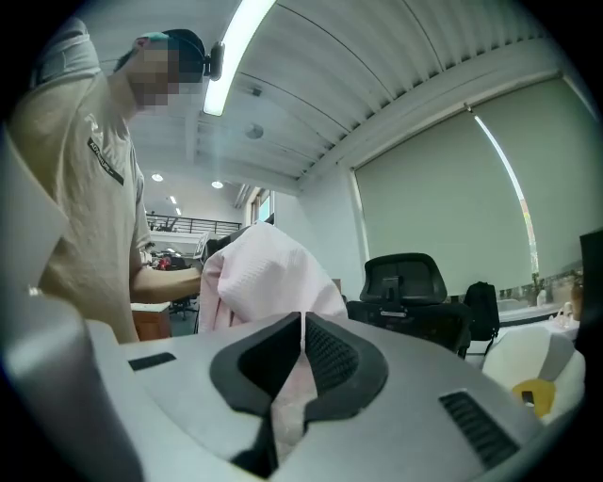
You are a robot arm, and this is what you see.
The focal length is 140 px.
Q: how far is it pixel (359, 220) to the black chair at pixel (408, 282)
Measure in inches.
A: 56
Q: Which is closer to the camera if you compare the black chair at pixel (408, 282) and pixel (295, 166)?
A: black chair at pixel (408, 282)
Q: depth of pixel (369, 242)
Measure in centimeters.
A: 171
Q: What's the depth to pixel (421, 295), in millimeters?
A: 362
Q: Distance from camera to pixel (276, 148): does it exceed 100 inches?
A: nope
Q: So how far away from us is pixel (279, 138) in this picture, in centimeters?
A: 168
